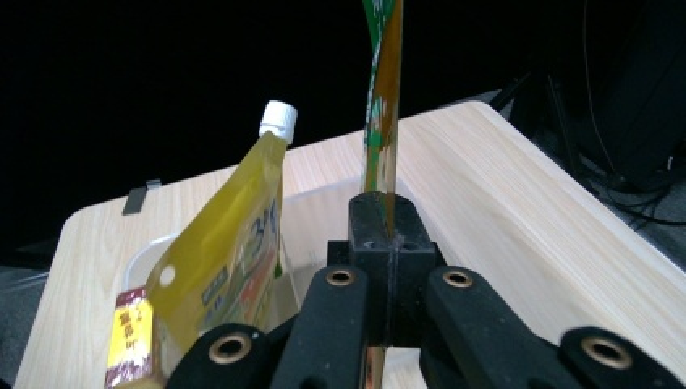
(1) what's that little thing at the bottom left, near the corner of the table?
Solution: a small box with a yellow label
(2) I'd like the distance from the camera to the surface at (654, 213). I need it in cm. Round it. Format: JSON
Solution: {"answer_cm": 115}
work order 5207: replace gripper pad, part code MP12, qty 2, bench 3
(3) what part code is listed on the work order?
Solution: the part code listed is MP12.
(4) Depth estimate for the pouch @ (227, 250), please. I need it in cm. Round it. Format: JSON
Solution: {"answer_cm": 16}
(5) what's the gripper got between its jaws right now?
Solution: a thin green and orange packet
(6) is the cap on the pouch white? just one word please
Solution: yes
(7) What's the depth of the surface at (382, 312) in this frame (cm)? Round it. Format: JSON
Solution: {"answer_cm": 8}
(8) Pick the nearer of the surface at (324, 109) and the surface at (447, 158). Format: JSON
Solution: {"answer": "surface at (447, 158)"}
